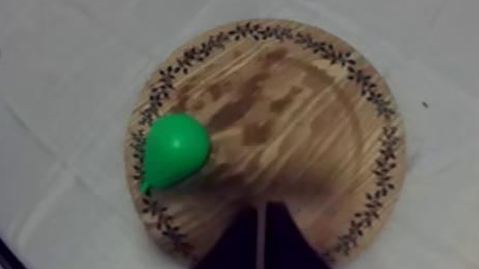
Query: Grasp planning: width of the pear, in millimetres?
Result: 65
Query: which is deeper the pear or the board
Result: board
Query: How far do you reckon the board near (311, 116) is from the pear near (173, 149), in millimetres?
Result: 156
